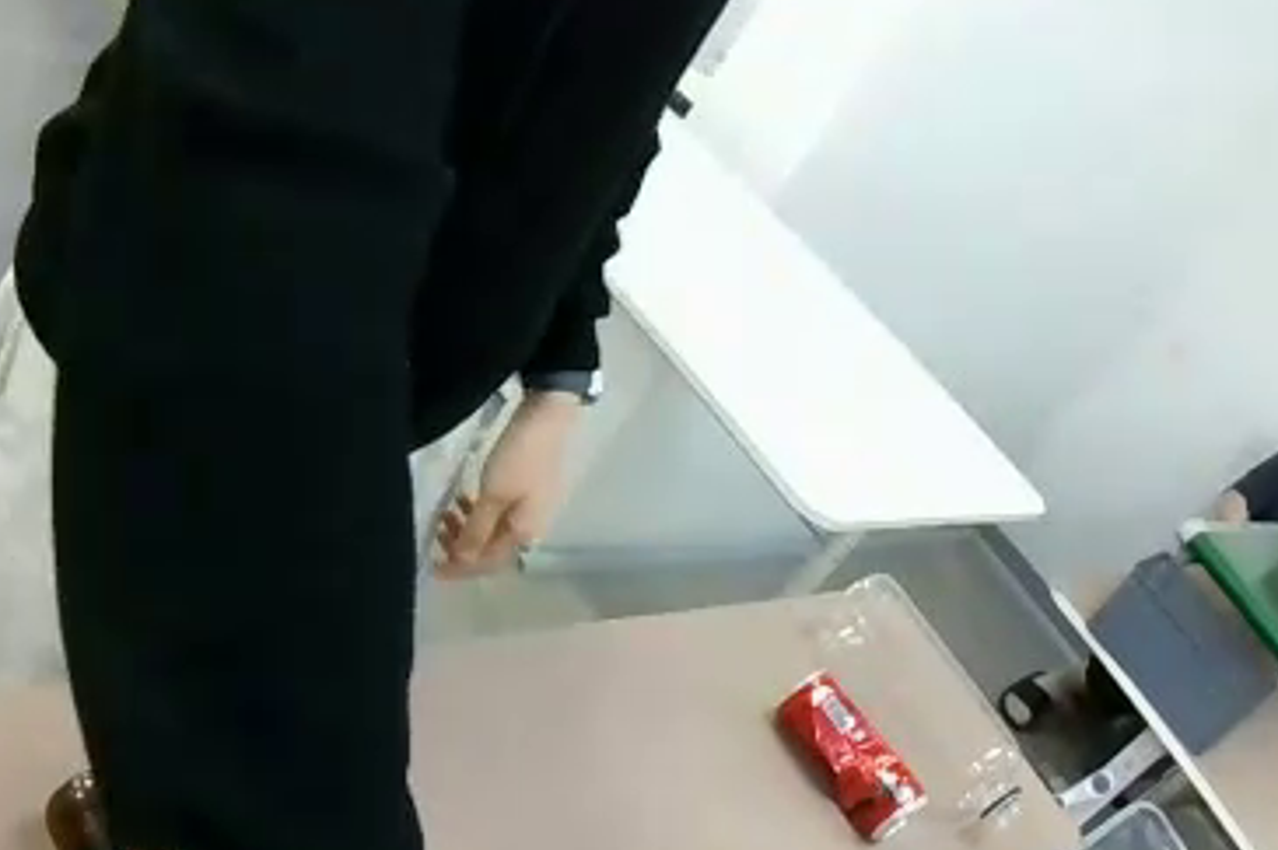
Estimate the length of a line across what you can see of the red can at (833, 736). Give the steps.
Actual size ~ 12.8 cm
Edges: (795, 688), (901, 823)
Size in pixels = sqrt((901 - 795)**2 + (823 - 688)**2) = 172 px
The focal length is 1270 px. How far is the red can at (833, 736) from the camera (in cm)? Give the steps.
Distance = focal length * actual size / size in pixels = 1270 * 12.8 / 172 = 94.5 cm
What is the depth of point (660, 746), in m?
0.858
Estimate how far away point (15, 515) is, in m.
0.757
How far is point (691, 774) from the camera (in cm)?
85.7
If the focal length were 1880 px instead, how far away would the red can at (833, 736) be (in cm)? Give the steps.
Distance = focal length * actual size / size in pixels = 1880 * 12.8 / 172 = 139.9 cm
